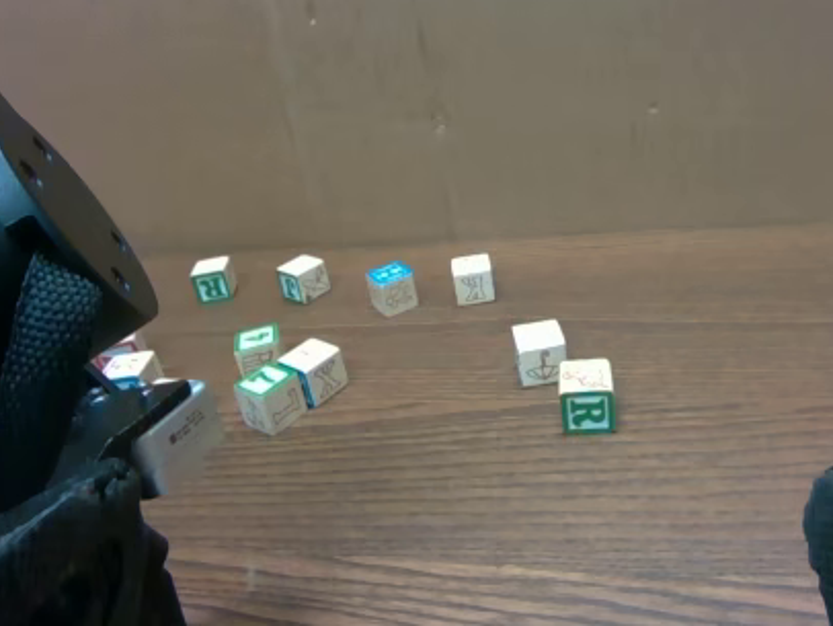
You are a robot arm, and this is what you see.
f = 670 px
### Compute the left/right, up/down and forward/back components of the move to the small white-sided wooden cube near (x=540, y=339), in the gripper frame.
right by 3.0 centimetres, down by 15.2 centimetres, forward by 28.7 centimetres

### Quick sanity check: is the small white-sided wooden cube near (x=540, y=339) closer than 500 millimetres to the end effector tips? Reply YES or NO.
YES

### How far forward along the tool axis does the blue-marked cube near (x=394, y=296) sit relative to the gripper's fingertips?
roughly 39.9 centimetres

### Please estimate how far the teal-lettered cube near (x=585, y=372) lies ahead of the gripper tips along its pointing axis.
roughly 24.7 centimetres

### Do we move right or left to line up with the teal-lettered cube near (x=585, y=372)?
right

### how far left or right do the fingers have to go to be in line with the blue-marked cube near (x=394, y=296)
left by 7.9 centimetres

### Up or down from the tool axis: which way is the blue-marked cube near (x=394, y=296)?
down

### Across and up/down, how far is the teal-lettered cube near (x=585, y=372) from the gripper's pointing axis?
right by 5.3 centimetres, down by 14.9 centimetres

